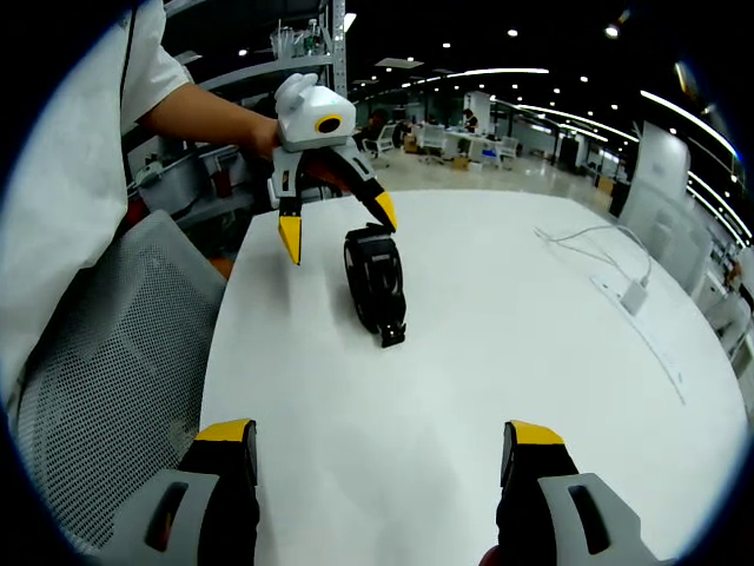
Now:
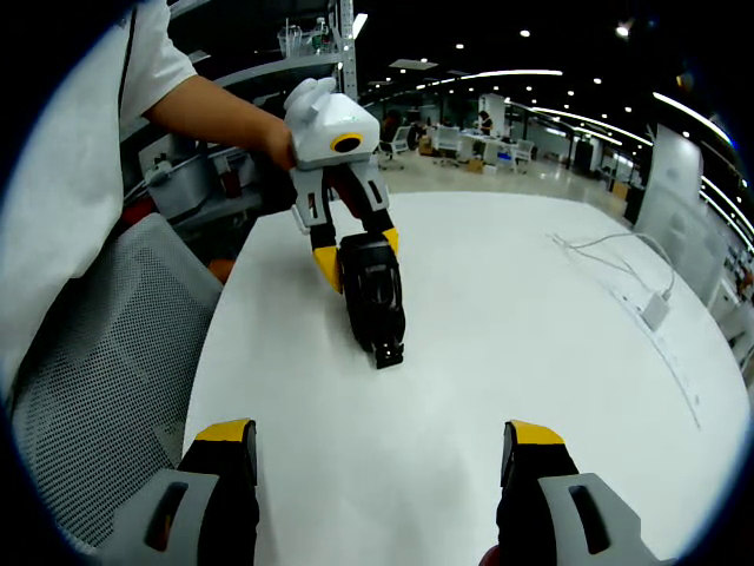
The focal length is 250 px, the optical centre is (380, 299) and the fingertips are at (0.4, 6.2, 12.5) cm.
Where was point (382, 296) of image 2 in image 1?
[387, 281]
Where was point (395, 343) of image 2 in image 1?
[398, 324]
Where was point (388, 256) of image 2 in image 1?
[390, 247]
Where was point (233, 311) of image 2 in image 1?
[239, 305]
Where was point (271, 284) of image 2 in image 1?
[274, 278]
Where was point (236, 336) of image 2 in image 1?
[242, 331]
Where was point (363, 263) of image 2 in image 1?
[368, 253]
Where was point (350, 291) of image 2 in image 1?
[355, 279]
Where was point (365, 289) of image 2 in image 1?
[372, 275]
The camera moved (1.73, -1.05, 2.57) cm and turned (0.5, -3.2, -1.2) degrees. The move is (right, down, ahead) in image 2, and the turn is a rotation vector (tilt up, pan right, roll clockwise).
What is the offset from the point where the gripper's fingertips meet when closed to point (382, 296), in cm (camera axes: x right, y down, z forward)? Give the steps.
Same point in image 1: (387, 281)
Lens distortion: small
With the camera's turn undone = (387, 281) rotated by (-0.5, 3.2, 1.2) degrees = (401, 283)
Parallax in x = 401 - 382 = 19 px
Pixels from centre = 401 - 380 = 21 px
Depth = (focal length * move right - pixels from centre * move ahead) / parallax = (250 * 1.73 - 21 * 2.57) / 19 = (432.5 - 53.97) / 19 = 378.53 / 19 = 19.9 cm
Right of the camera = (x - centre x) * depth / focal length = (382 - 380) * 19.9 / 250 = 0.2 cm
Down from the camera = (y - centre y) * depth / focal length = (296 - 299) * 19.9 / 250 = -0.2 cm
Offset = (right, down, depth) - fingertips = (0.2, -0.2, 19.9) - (0.4, 6.2, 12.5) = (-0.2, -6.4, 7.4) cm
Between the fingers? no
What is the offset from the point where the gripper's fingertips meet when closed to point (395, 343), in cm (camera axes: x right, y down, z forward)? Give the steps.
Same point in image 1: (398, 324)
Lens distortion: small
With the camera's turn undone = (398, 324) rotated by (-0.5, 3.2, 1.2) degrees = (412, 327)
Parallax in x = 412 - 395 = 17 px
Pixels from centre = 412 - 380 = 32 px
Depth = (focal length * move right - pixels from centre * move ahead) / parallax = (250 * 1.73 - 32 * 2.57) / 17 = (432.5 - 82.24) / 17 = 350.26 / 17 = 20.6 cm
Right of the camera = (x - centre x) * depth / focal length = (395 - 380) * 20.6 / 250 = 1.2 cm
Down from the camera = (y - centre y) * depth / focal length = (343 - 299) * 20.6 / 250 = 3.6 cm
Offset = (right, down, depth) - fingertips = (1.2, 3.6, 20.6) - (0.4, 6.2, 12.5) = (0.8, -2.6, 8.1) cm
Between the fingers? no
